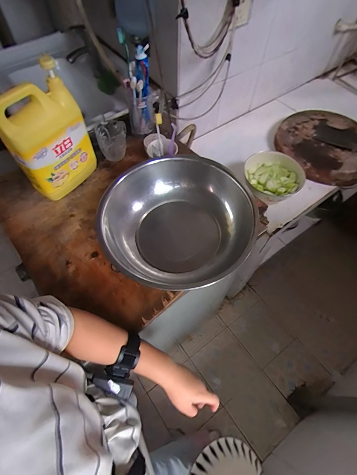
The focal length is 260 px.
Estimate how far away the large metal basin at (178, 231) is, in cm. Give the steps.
Opposite edges: (97, 223), (258, 223)
True size ≈ 37.2 cm
Size in the image = 258 − 97 = 161 px
Depth = focal length × true size ÷ size in the image = 260 × 37.2 ÷ 161 = 60.1 cm
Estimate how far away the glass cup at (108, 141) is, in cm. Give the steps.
Opposite edges: (111, 120), (111, 161)
True size ≈ 12.2 cm
Size in the image = 161 − 120 = 41 px
Depth = focal length × true size ÷ size in the image = 260 × 12.2 ÷ 41 = 77.4 cm
